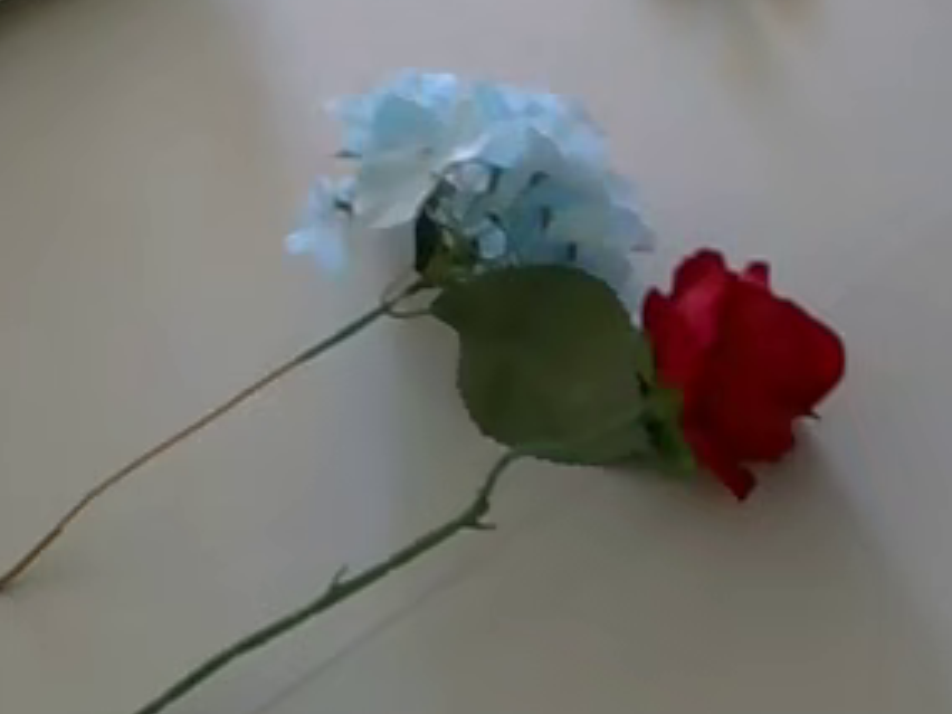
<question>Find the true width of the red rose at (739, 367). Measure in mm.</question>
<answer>69 mm</answer>
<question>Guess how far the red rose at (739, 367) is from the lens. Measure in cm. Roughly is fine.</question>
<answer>49 cm</answer>
